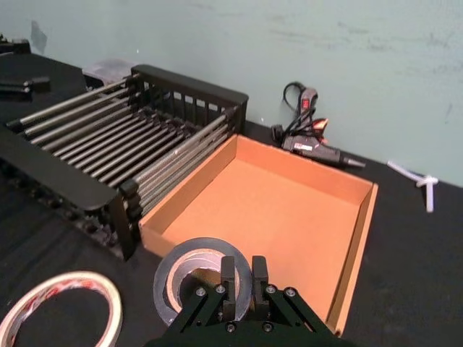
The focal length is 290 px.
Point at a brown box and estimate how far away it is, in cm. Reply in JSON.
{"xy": [288, 209], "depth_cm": 35.9}
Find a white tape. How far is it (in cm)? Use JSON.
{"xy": [87, 280], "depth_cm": 26.3}
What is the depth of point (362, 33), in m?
0.367
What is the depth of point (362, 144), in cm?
44.9
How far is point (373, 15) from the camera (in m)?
0.351
